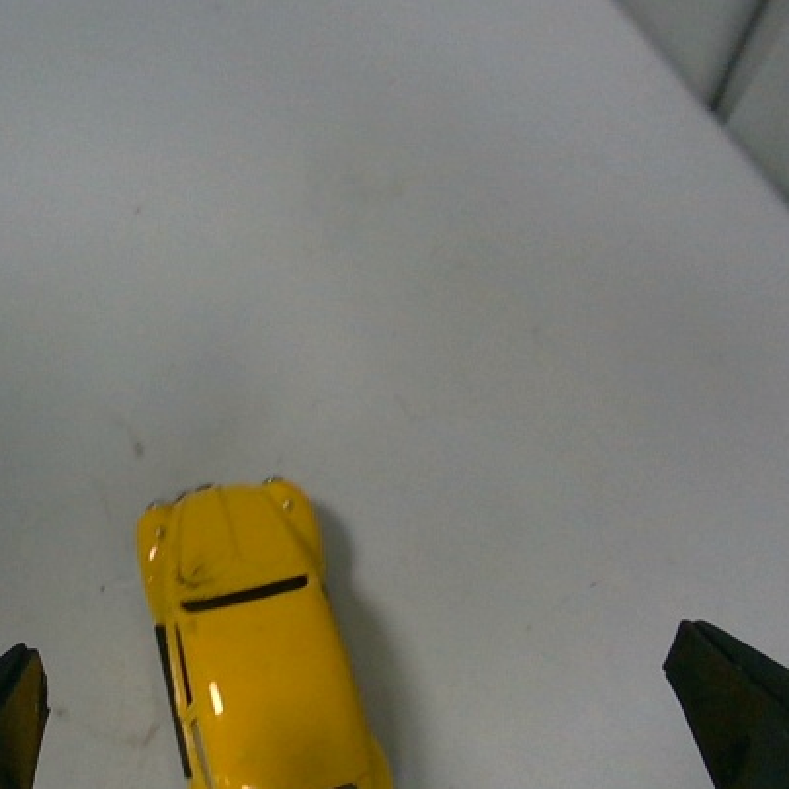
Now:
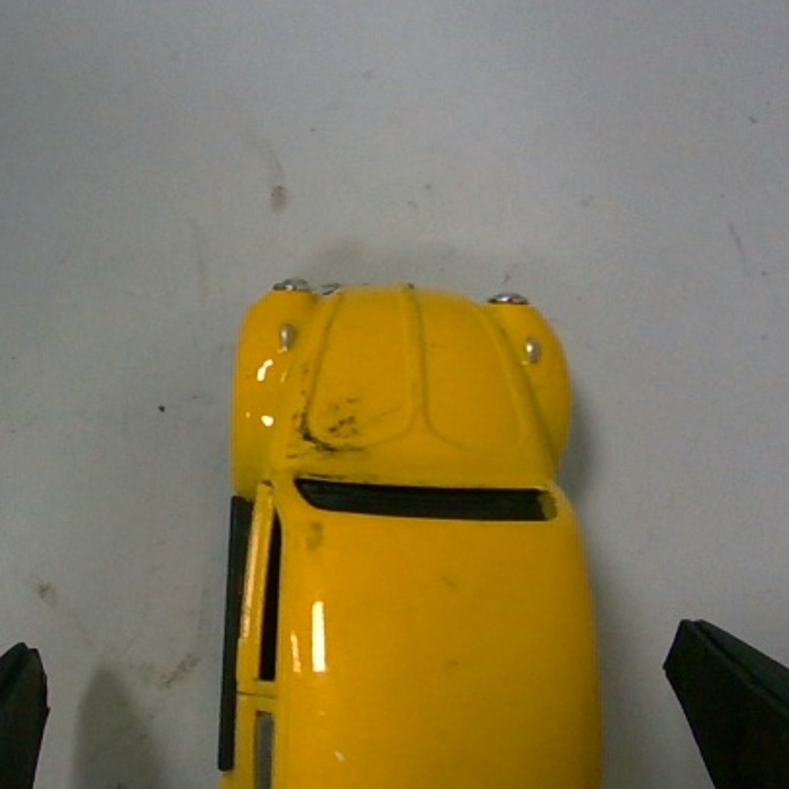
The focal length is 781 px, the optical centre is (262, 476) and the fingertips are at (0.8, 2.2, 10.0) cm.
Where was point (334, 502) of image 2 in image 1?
[201, 608]
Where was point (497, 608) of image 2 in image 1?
[286, 636]
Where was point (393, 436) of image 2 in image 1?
[224, 569]
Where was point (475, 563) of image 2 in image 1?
[270, 616]
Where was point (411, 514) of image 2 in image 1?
[237, 603]
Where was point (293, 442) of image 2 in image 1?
[176, 586]
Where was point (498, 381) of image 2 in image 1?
[272, 525]
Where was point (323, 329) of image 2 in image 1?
[177, 523]
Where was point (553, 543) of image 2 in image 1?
[308, 598]
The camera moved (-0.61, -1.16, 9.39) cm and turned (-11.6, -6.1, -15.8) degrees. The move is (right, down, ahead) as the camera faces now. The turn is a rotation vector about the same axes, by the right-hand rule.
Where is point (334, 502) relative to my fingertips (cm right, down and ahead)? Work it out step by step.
Same point in image 1: (201, 608)
Lens distortion: small
Without the rotation = (201, 608) rotated by (11.6, 6.1, 15.8) degrees = (272, 440)
Parallax in x = 272 - 334 = -62 px
Pixels from centre = 272 - 262 = 10 px
Depth = (focal length × move right - pixels from centre × move ahead) / parallax = (781 × (-0.61) - 10 × 9.39) / (-62) = (-476.41 - 93.9) / (-62) = -570.31 / (-62) = 9.2 cm
Right of the camera = (x - centre x) × depth / focal length = (334 - 262) × 9.2 / 781 = 0.8 cm
Down from the camera = (y - centre y) × depth / focal length = (502 - 476) × 9.2 / 781 = 0.3 cm
From the fingertips = (right, down, depth) - fingertips = (0.8, 0.3, 9.2) - (0.8, 2.2, 10.0) = (0.0, -1.9, -0.8) cm
Between the fingers? no
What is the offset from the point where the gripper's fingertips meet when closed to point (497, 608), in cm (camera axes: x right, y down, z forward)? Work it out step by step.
Same point in image 1: (286, 636)
Lens distortion: small
Without the rotation = (286, 636) rotated by (11.6, 6.1, 15.8) degrees = (345, 490)
Parallax in x = 345 - 497 = -152 px
Pixels from centre = 345 - 262 = 83 px
Depth = (focal length × move right - pixels from centre × move ahead) / parallax = (781 × (-0.61) - 83 × 9.39) / (-152) = (-476.41 - 779.37) / (-152) = -1255.78 / (-152) = 8.3 cm
Right of the camera = (x - centre x) × depth / focal length = (497 - 262) × 8.3 / 781 = 2.5 cm
Down from the camera = (y - centre y) × depth / focal length = (608 - 476) × 8.3 / 781 = 1.4 cm
From the fingertips = (right, down, depth) - fingertips = (2.5, 1.4, 8.3) - (0.8, 2.2, 10.0) = (1.7, -0.8, -1.7) cm
Between the fingers? maybe
